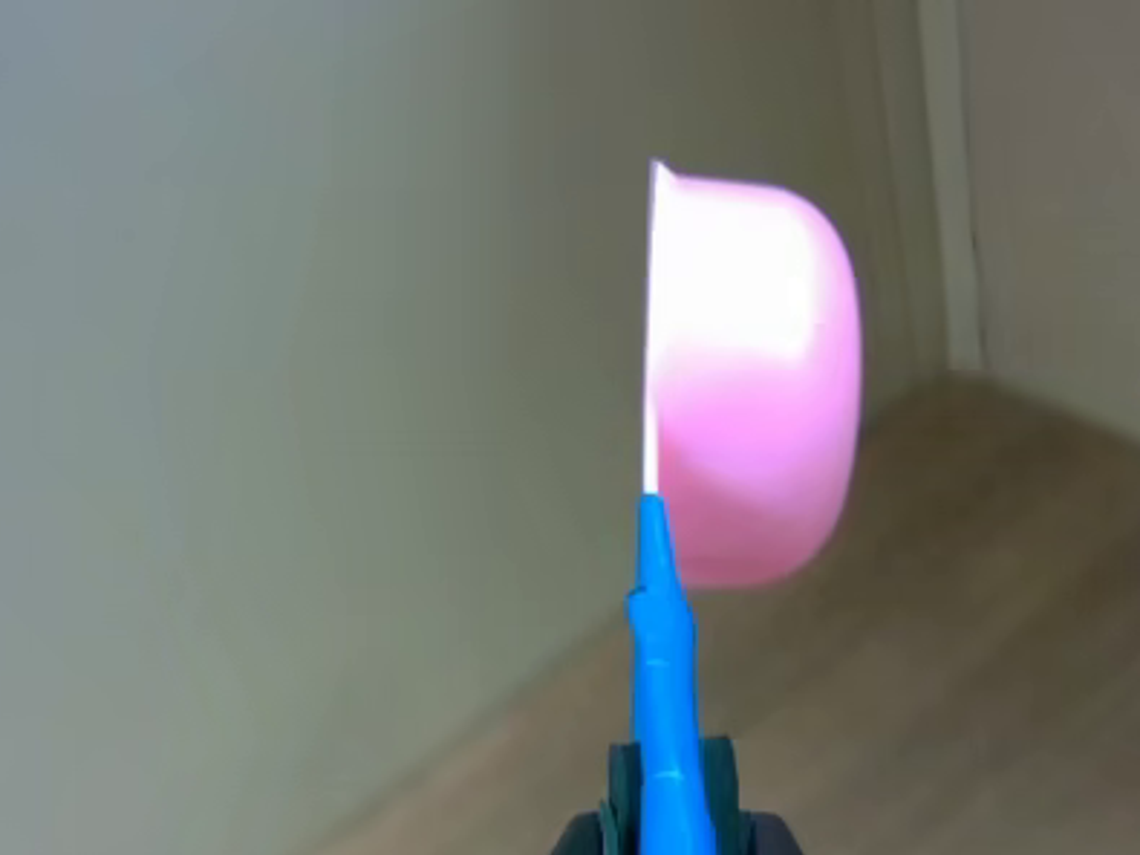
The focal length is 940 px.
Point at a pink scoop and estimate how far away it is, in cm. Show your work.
Position in the image: (754, 301)
Edge pixels: (753, 186), (753, 584)
Apparent size = 584 - 186 = 398 px
True size ≈ 6.0 cm
Depth = focal length × true size / apparent size = 940 × 6.0 / 398 = 14.2 cm
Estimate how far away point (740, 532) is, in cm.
14.0
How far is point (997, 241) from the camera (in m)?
0.640
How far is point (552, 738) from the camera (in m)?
0.583
